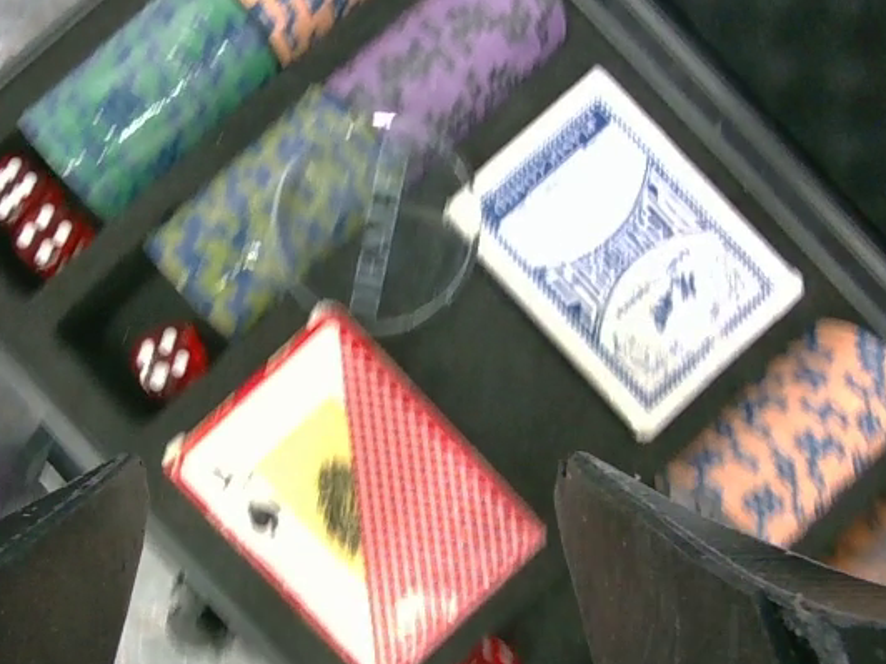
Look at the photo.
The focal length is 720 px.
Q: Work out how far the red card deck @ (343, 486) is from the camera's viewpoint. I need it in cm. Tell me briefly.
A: Relative to the camera, the red card deck @ (343, 486) sits at a depth of 20.3 cm.
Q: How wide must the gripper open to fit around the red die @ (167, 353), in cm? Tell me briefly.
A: To fit around the red die @ (167, 353), the fingers should spread 2.2 cm.
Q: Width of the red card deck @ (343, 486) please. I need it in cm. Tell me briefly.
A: The physical width of the red card deck @ (343, 486) comes out to 9.0 cm.
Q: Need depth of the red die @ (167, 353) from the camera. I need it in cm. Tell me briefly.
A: The red die @ (167, 353) appears at a camera distance of 21.6 cm.
